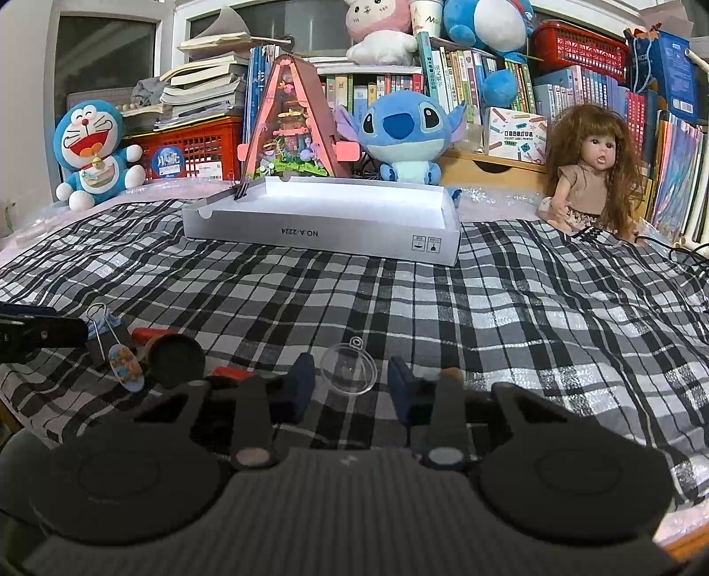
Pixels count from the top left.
Question: Can you tell me which is farther away, the spot at (345, 387) or the spot at (451, 430)?
Answer: The spot at (345, 387) is farther.

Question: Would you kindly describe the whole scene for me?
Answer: A dark gripper reaches over a cloth-covered surface with a few small items on it, including a clear round object. Further back are a shallow open box, plush toys and a doll. Behind them are rows of books, stacks of paper and red baskets near windows.

Question: Distance to the white box @ (324, 231) exceeds distance to the black round cap @ (176, 359) by how much in millimetres? A rough figure will do.
Answer: My estimate is 148 mm.

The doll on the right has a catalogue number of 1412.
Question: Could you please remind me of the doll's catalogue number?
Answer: It is 1412.

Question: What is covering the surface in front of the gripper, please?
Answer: A black and white checked cloth.

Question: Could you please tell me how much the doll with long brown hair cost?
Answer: I can't tell its price from the photo.

